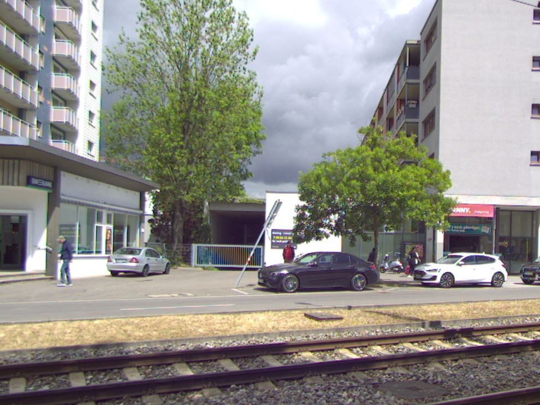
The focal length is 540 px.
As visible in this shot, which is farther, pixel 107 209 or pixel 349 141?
pixel 107 209

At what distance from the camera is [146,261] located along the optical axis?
87.8 ft

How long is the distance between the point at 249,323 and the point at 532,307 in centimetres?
675

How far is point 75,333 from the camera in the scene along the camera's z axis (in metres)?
8.13

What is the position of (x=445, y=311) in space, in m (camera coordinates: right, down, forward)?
(3.75, 2.22, 11.05)

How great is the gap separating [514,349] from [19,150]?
18.9 m

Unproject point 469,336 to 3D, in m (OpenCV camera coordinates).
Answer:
(3.54, 2.28, 9.14)

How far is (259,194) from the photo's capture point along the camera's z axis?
134ft

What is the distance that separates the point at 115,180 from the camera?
94.2 ft

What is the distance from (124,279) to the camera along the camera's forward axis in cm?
2088

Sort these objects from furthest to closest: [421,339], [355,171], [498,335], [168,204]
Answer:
[168,204], [355,171], [421,339], [498,335]

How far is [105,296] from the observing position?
15.2 meters

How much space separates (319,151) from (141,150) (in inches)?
645

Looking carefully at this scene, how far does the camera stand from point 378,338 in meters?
8.97

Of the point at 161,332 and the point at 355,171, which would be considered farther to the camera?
the point at 355,171

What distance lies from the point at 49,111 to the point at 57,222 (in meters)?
28.2

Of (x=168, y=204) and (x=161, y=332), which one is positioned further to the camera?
(x=168, y=204)

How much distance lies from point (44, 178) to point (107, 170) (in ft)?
14.9

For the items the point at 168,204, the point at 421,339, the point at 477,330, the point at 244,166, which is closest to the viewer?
the point at 421,339

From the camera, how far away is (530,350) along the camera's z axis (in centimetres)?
743

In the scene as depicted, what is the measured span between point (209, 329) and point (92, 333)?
174cm

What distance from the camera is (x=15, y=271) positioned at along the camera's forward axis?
20.7 meters

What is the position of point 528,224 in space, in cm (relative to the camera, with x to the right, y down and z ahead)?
(1792, 145, 3579)
